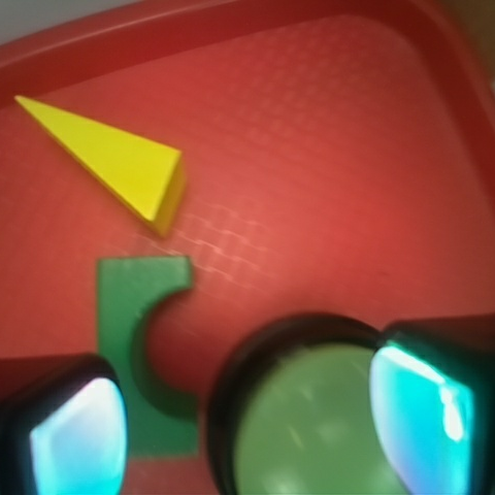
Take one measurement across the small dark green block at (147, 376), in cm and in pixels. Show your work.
Physical size ≈ 5.9 cm
Endpoints: (143, 258), (150, 456)
Apparent size = √((150 − 143)² + (456 − 258)²) = 198 px
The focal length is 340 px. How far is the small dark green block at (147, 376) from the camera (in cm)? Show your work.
Distance from the camera = focal length × physical size / apparent size = 340 × 5.9 / 198 = 10.1 cm
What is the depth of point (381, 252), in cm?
15.0
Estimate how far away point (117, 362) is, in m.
0.098
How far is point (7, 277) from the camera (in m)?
0.128
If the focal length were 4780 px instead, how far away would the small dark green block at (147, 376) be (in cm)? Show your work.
Distance from the camera = focal length × physical size / apparent size = 4780 × 5.9 / 198 = 142.4 cm
